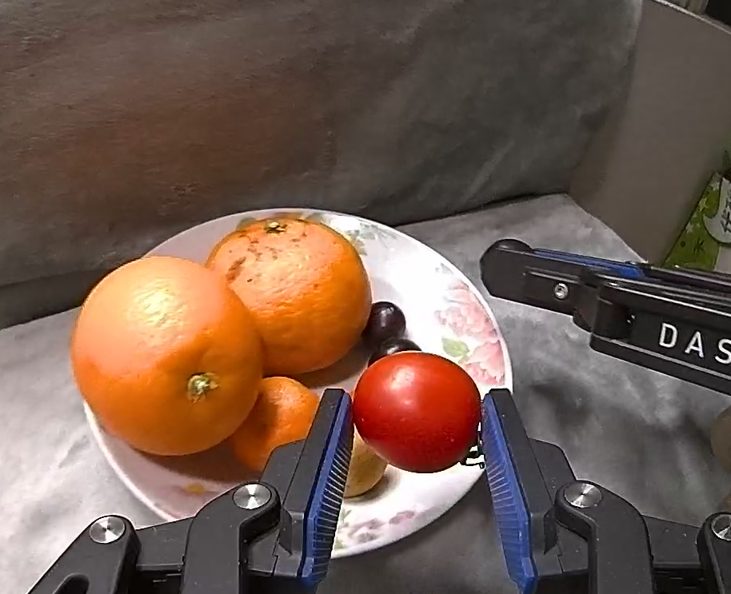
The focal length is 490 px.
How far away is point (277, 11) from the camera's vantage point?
0.618ft

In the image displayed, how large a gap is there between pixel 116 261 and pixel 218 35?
121 mm

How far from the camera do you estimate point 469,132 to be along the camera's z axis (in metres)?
0.289

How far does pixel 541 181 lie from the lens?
0.348 metres

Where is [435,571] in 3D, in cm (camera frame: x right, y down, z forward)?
(2.4, 10.2, 16.2)

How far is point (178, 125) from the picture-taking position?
0.655ft

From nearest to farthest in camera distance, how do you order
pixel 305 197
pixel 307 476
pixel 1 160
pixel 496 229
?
pixel 307 476
pixel 1 160
pixel 305 197
pixel 496 229

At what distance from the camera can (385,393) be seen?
11.7cm

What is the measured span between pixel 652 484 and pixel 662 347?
0.416ft

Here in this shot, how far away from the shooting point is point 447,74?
25.5 cm

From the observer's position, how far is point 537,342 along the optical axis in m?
0.253

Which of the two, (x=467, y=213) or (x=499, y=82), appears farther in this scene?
(x=467, y=213)

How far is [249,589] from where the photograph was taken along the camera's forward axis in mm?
64

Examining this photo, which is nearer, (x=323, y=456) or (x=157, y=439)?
(x=323, y=456)

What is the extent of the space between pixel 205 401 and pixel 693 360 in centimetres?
12.8

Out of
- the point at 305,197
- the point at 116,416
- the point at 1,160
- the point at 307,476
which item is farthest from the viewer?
the point at 305,197

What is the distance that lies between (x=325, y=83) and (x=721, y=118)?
52.3 centimetres

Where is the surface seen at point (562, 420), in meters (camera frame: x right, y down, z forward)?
(0.093, 0.060, 0.216)

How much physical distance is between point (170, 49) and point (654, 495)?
0.947ft

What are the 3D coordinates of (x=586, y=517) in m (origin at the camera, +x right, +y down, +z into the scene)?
(0.036, 0.038, 0.071)

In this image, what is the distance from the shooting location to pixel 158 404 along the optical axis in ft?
0.411

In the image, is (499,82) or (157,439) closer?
(157,439)

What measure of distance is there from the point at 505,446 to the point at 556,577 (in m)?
0.034
